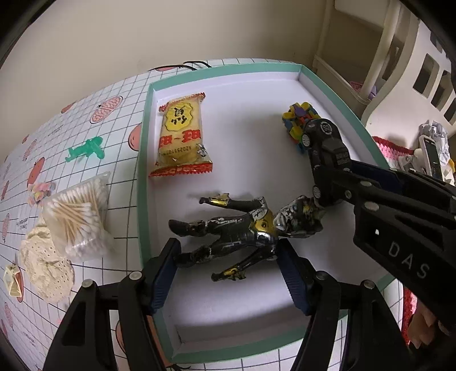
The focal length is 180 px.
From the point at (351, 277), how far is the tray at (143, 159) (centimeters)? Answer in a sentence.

The distance is about 20.6 cm.

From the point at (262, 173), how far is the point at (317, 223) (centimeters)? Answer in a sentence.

The distance is about 7.1 cm.

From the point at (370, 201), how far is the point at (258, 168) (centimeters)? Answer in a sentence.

The distance is about 10.3 cm.

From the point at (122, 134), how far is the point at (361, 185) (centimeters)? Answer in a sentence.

The distance is about 24.8 cm.

